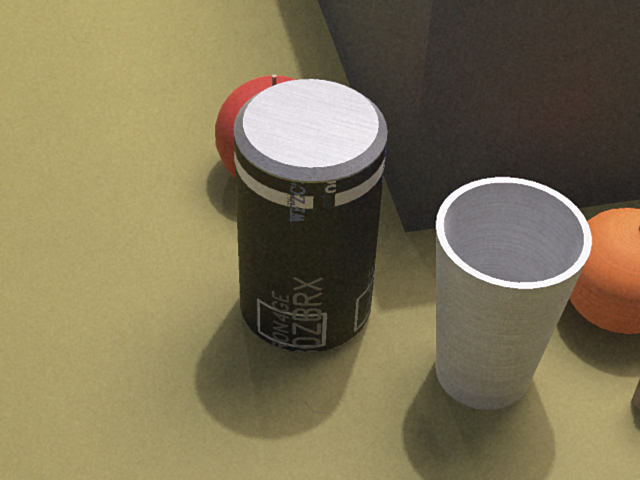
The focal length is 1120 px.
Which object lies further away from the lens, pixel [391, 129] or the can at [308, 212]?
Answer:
pixel [391, 129]
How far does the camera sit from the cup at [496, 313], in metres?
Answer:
0.463
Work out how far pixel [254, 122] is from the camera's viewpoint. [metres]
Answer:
0.475
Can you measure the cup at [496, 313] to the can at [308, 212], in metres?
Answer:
0.089
